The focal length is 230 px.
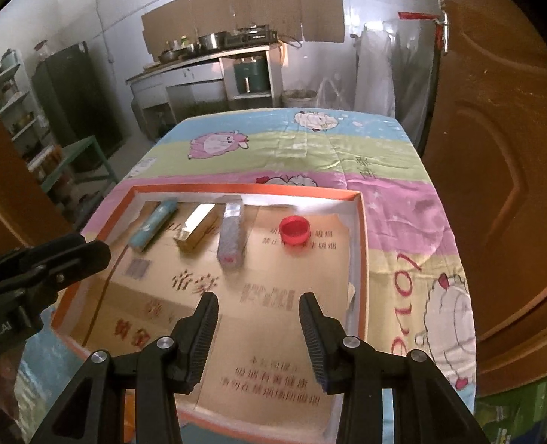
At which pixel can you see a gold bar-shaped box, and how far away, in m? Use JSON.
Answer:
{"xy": [197, 226], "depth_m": 0.231}

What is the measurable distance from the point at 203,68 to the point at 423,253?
1662mm

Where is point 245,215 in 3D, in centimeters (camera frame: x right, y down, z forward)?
(-3.1, -0.7, 25.7)

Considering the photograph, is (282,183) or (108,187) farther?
(108,187)

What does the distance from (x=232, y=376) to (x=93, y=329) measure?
166mm

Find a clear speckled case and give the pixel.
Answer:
(231, 236)

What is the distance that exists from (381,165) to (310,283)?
8.92 inches

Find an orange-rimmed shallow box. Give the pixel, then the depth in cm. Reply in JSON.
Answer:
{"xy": [359, 244], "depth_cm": 19.9}

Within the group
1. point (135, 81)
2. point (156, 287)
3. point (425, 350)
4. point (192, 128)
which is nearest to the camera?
point (425, 350)

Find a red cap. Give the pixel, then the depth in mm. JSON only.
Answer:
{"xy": [295, 233], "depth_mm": 223}

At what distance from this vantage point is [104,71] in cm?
165.9

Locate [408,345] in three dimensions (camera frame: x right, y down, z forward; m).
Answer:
(0.114, 0.099, 0.148)

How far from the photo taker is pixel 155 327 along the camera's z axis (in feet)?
0.573

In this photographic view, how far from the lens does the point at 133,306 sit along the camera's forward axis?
18.9cm

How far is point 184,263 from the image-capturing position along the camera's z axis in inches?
8.55

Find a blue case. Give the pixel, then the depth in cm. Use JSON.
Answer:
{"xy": [154, 225], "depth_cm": 24.8}

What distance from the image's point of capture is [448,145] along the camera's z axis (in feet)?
2.051

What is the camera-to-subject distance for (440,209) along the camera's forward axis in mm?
246

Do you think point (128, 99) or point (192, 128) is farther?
point (128, 99)

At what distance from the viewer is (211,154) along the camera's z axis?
37.4cm

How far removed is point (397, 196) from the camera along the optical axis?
0.264 m

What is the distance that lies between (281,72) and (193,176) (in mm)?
1747

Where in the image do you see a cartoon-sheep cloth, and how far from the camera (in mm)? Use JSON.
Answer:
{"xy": [395, 192], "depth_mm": 271}
